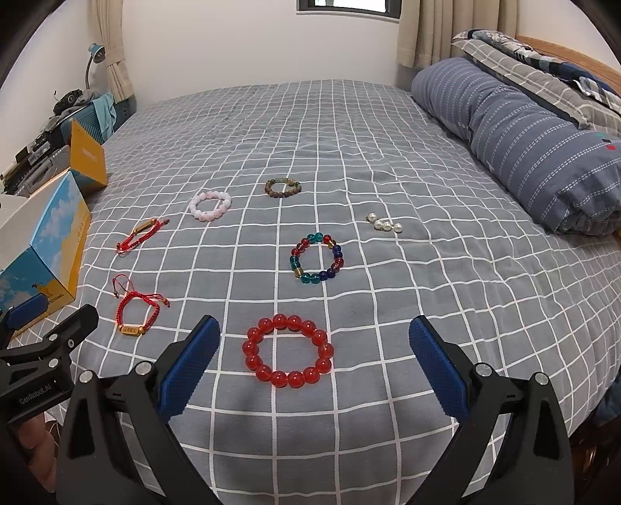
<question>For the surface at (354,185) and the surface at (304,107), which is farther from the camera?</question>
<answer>The surface at (304,107)</answer>
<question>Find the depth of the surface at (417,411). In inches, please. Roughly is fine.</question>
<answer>6 inches</answer>
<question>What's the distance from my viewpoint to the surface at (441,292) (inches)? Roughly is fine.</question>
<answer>9 inches</answer>
